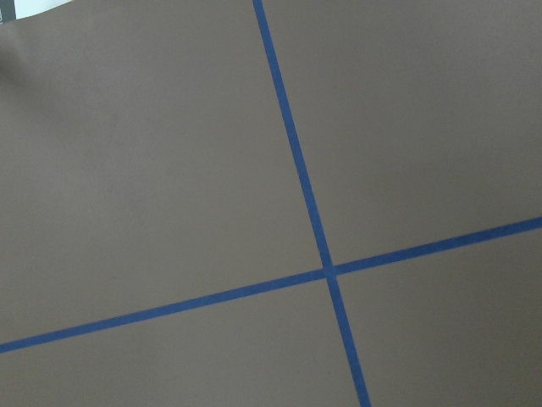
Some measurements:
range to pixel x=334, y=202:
38.8cm
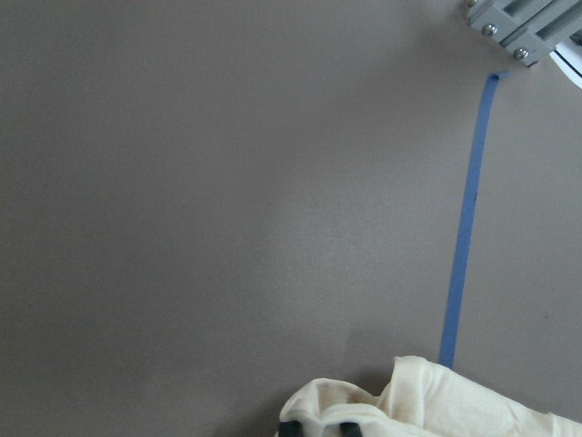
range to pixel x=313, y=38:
25.6cm
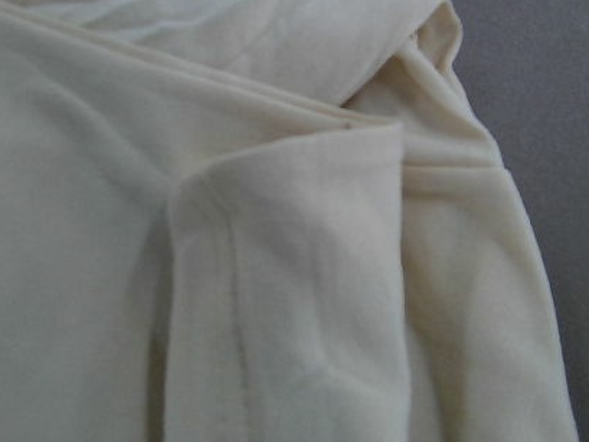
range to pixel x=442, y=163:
15.1cm
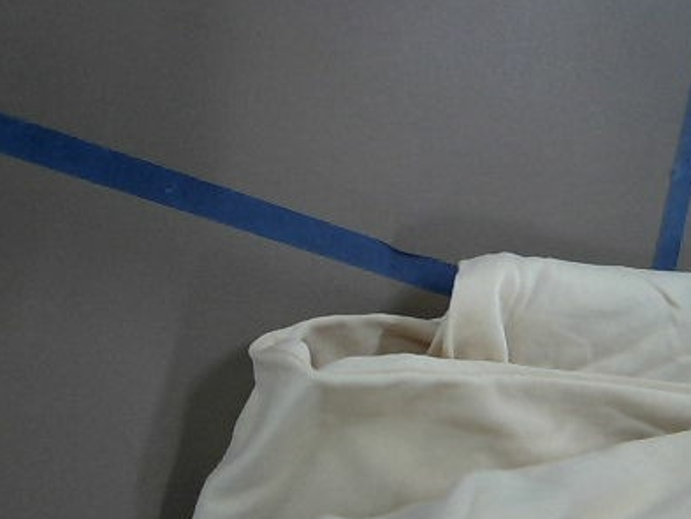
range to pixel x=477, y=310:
23.4cm
